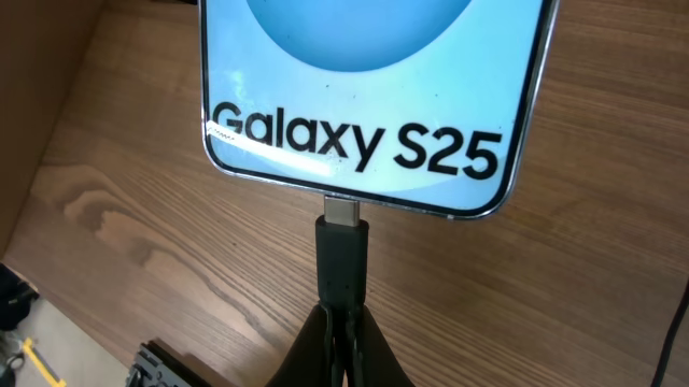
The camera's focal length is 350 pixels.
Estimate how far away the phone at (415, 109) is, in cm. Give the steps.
True size ≈ 7.0 cm
Endpoints: (202, 109), (532, 109)
Size in pixels = 532 - 202 = 330 px
Depth = focal length * true size / size in pixels = 350 * 7.0 / 330 = 7.4 cm
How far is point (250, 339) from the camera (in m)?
0.45
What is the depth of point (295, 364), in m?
0.06
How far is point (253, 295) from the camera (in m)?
0.46
